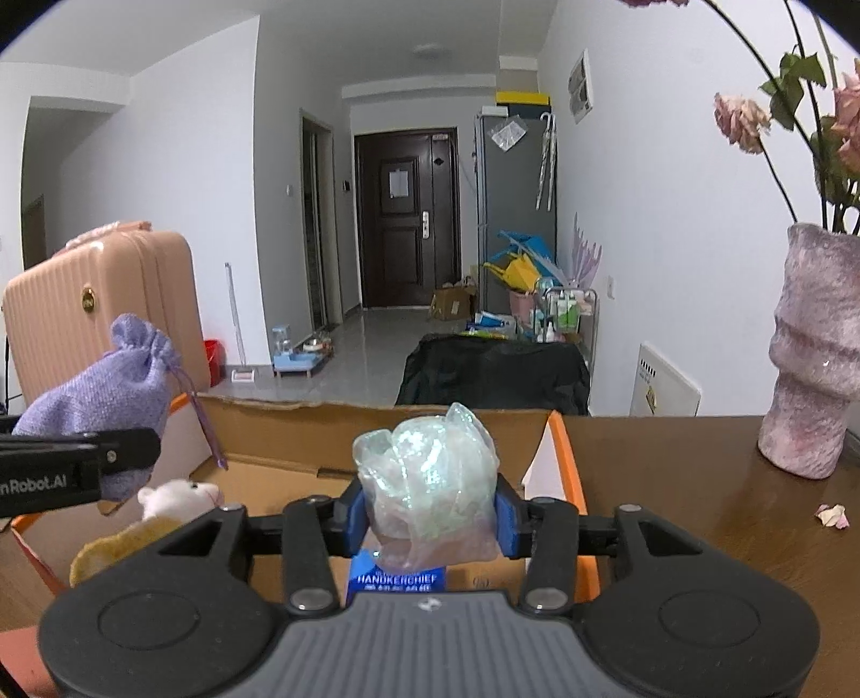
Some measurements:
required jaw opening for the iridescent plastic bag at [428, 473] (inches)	1.6
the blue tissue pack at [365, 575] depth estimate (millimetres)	194
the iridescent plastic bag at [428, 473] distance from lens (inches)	4.5
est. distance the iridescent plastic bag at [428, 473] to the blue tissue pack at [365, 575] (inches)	4.5
